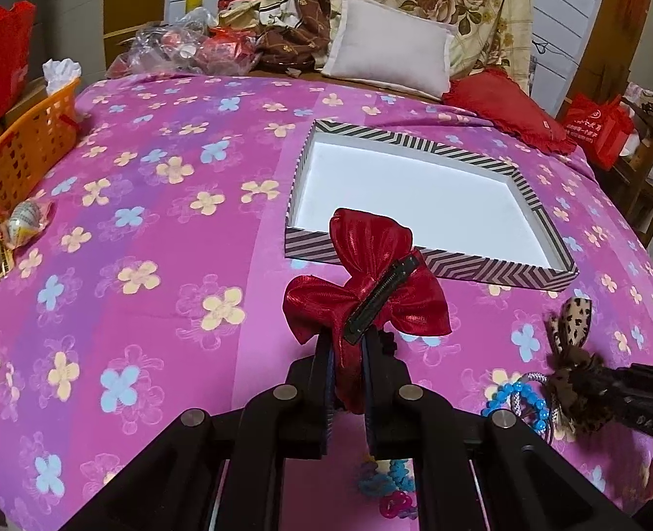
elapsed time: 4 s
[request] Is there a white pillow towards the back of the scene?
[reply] Yes, a white pillow is lying at the back.
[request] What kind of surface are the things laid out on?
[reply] They are on a purple and pink sheet with a flower print.
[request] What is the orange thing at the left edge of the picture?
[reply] It is an orange plastic basket with holes in its sides.
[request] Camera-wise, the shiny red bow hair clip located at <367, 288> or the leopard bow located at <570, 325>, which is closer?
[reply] The shiny red bow hair clip
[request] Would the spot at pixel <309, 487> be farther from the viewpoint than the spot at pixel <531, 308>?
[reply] No
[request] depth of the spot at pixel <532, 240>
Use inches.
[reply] Roughly 13.2in
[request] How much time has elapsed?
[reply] 4 seconds have elapsed.
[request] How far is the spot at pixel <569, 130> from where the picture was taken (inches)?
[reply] Roughly 35.5in
